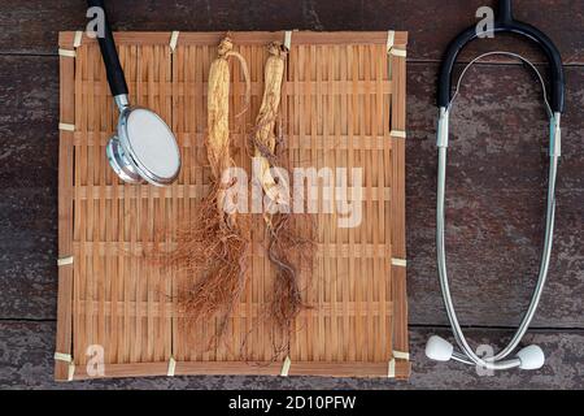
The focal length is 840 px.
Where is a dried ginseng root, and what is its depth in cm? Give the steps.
Pixel: (277, 196)
Edges: (269, 46), (284, 347)
Size in pixels = √((284 − 269)² + (347 − 46)²) = 301 px
Physical size ≈ 16.6 cm
Depth = focal length × physical size ÷ size in pixels = 840 × 16.6 ÷ 301 = 46.3 cm
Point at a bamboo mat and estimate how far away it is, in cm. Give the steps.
Pixel: (133, 216)
Edges: (60, 273), (402, 146)
Size in pixels = √((402 − 60)² + (273 − 146)²) = 365 px
Physical size ≈ 20.4 cm
Depth = focal length × physical size ÷ size in pixels = 840 × 20.4 ÷ 365 = 46.9 cm
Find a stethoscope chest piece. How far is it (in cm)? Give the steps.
Pixel: (144, 148)
Edges: (122, 111), (165, 185)
Size in pixels = √((165 − 122)² + (185 − 111)²) = 86 px
Physical size ≈ 4.6 cm
Depth = focal length × physical size ÷ size in pixels = 840 × 4.6 ÷ 86 = 44.9 cm
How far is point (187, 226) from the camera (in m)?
0.469
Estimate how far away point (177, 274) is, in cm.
46.9
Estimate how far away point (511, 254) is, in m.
0.481
